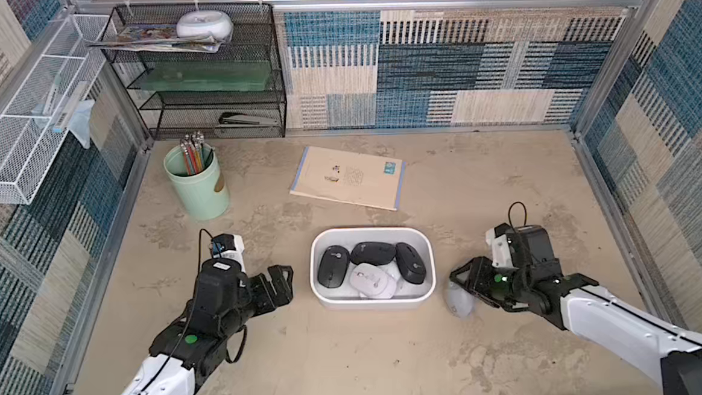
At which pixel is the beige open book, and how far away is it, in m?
(324, 173), 1.129 m
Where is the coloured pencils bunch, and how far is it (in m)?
(196, 155), 0.975 m
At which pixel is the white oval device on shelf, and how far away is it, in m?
(218, 25), 0.894 m
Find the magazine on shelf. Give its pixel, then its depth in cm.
(155, 37), 93.4 cm
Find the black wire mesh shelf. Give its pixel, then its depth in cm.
(233, 91), 95.0 cm
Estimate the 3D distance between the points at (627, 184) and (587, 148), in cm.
18.6
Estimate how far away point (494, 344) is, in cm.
87.2
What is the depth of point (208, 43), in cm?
81.6
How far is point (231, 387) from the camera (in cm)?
83.4
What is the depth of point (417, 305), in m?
0.905
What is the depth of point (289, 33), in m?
1.046
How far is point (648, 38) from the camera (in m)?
0.995
